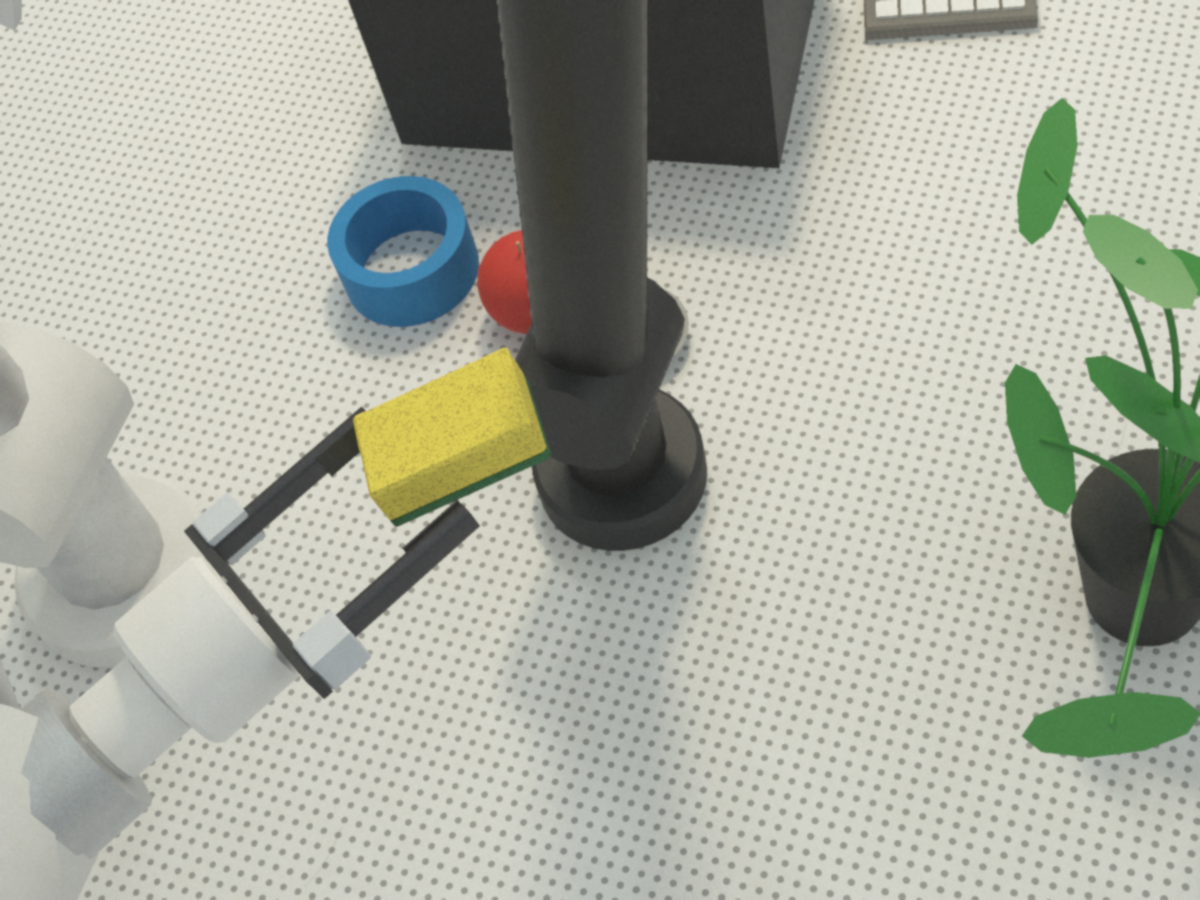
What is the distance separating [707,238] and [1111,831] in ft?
1.67

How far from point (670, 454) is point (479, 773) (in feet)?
0.78

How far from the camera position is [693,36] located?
1.17 metres

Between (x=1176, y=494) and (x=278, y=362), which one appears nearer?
(x=1176, y=494)

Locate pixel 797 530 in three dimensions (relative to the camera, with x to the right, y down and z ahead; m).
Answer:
(0.128, 0.052, 1.111)

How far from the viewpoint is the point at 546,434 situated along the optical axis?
103.1 cm

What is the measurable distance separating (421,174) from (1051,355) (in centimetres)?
49.8

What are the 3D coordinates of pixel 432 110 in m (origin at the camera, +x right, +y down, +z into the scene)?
(-0.127, -0.258, 1.301)

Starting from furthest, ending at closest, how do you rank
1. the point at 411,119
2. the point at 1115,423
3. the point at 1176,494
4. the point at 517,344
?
the point at 411,119, the point at 517,344, the point at 1115,423, the point at 1176,494

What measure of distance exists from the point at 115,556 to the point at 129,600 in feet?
0.15

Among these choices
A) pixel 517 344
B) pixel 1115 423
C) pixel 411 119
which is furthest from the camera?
pixel 411 119

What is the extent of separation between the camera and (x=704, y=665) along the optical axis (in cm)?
107.1

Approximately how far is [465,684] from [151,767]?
208mm

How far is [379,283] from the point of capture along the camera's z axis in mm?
1211

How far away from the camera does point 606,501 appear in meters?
1.10

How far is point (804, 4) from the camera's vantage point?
51.46 inches

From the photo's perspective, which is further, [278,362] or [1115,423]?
[278,362]

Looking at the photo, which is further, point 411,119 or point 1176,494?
point 411,119

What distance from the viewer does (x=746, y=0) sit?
1134mm

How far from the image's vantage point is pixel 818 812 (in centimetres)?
101.0

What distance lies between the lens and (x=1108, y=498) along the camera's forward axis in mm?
988

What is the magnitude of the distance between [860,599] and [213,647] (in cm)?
43.8

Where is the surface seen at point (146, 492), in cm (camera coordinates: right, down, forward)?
(-30.8, 2.9, 116.3)
